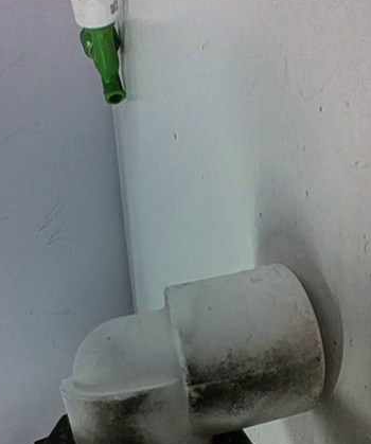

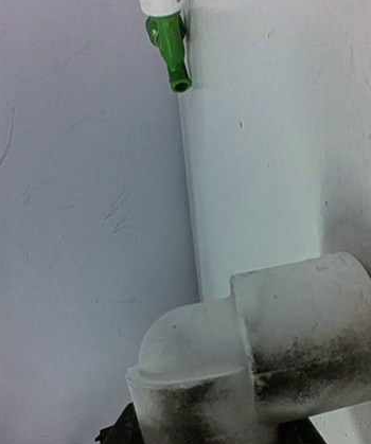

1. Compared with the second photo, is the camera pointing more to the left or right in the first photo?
right
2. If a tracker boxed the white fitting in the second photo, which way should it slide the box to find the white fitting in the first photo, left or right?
left
